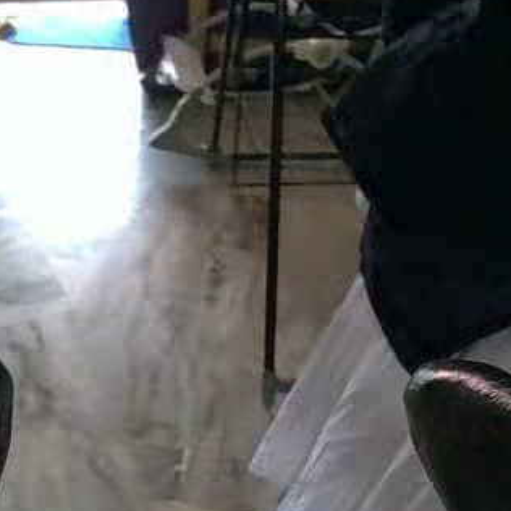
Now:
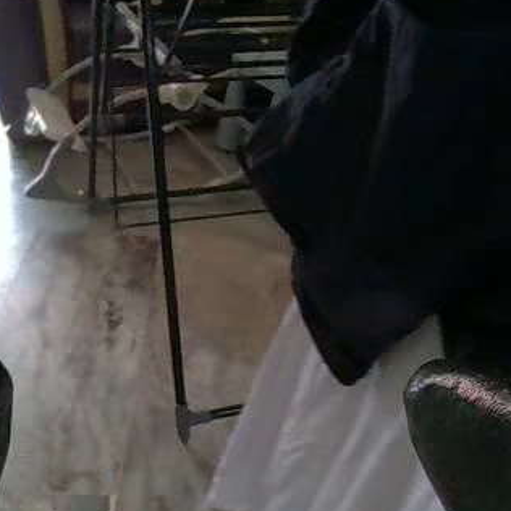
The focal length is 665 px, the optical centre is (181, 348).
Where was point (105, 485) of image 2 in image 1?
[182, 439]
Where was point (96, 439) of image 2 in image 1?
[180, 392]
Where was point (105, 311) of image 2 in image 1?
[210, 268]
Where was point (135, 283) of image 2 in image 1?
[244, 243]
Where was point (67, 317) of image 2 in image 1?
[171, 270]
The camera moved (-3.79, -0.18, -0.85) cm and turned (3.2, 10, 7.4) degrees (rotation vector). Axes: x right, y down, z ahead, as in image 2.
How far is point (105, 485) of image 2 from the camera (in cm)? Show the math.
Match in image 1: (182, 439)
Lens distortion: small
With the camera's turn undone = (182, 439) rotated by (-3.2, -10, -7.4) degrees = (79, 485)
Shift in x = 79 - 105 = -26 px
Pixels from centre = 79 - 181 = -102 px
Depth = (focal length * move right - pixels from centre * move ahead) / shift = (665 * (-3.79) - (-102) * (-0.85)) / (-26) = (-2520.35 - 86.7) / (-26) = -2607.05 / (-26) = 100.3 cm
